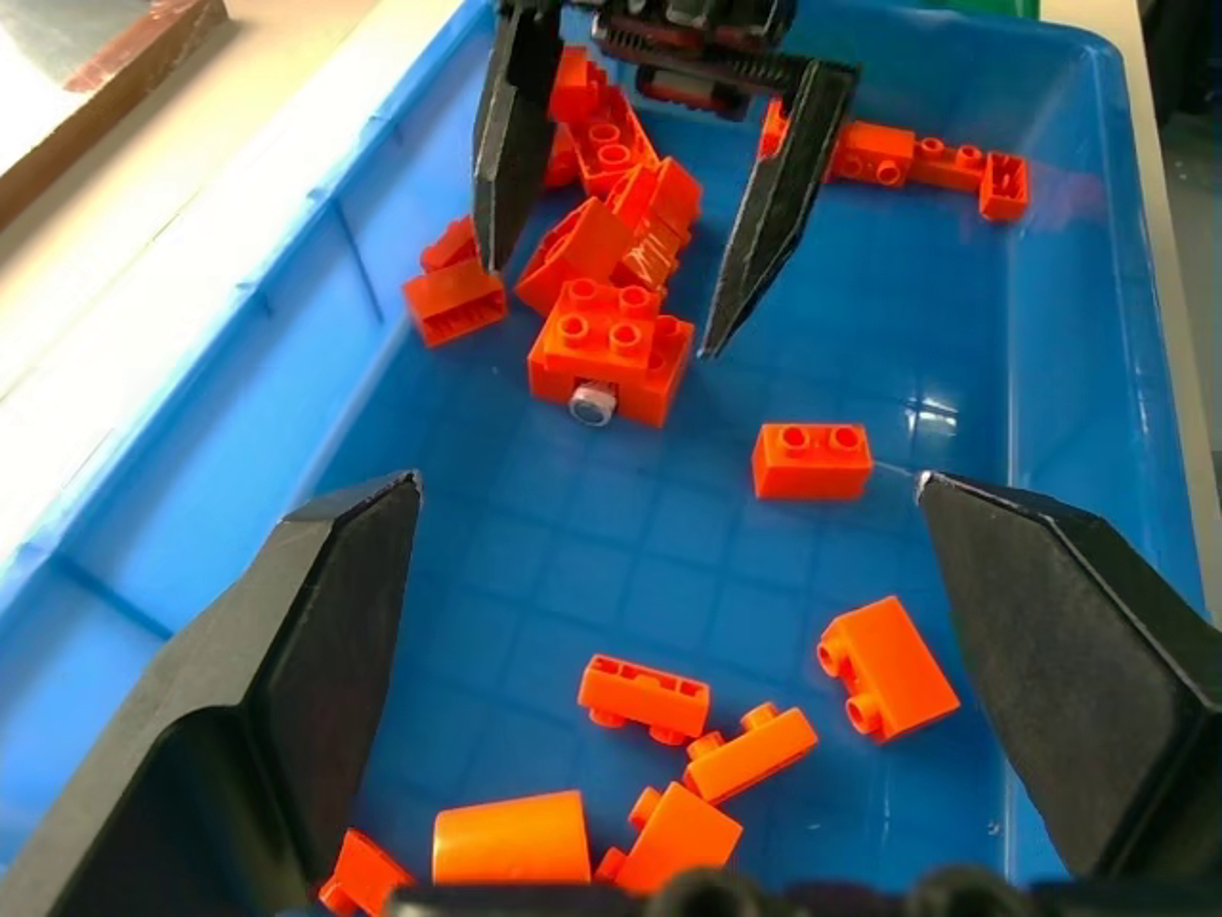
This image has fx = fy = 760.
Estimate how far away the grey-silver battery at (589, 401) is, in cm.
23.1
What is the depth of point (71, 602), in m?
0.151
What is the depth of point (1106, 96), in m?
0.247
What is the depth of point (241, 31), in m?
0.360
